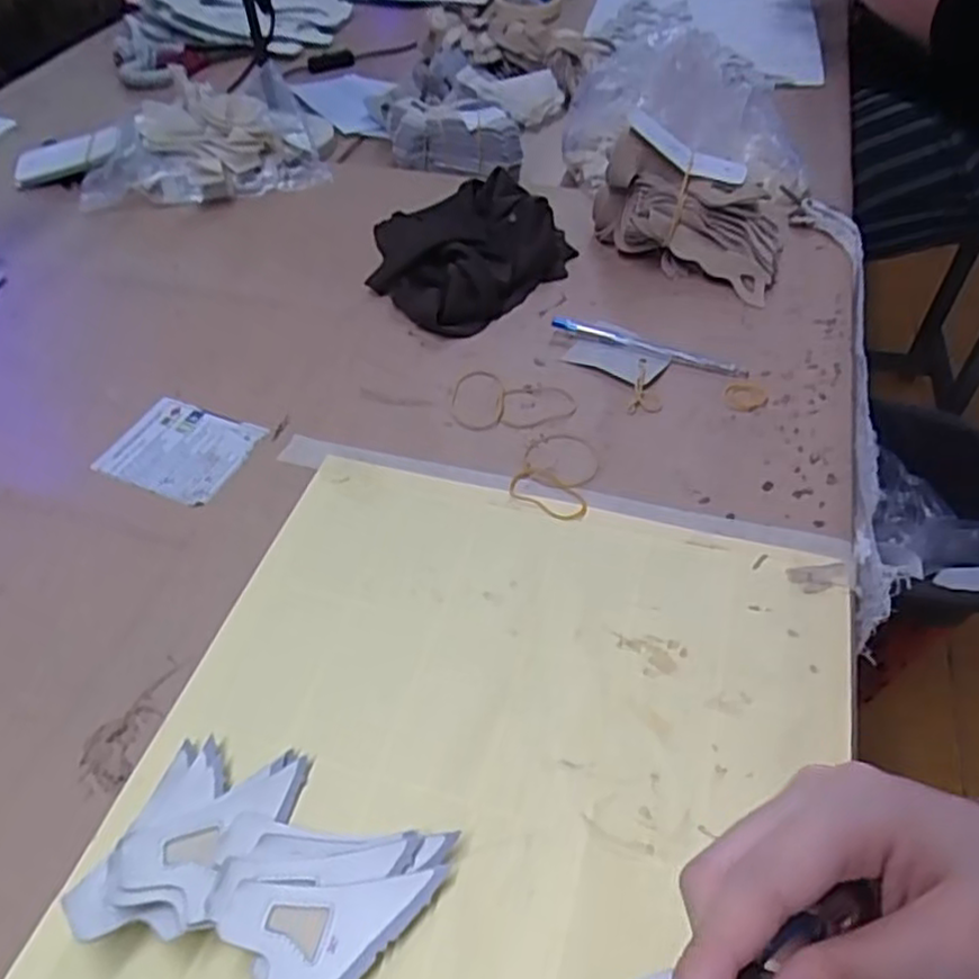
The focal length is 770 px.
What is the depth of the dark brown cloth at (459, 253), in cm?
62.2
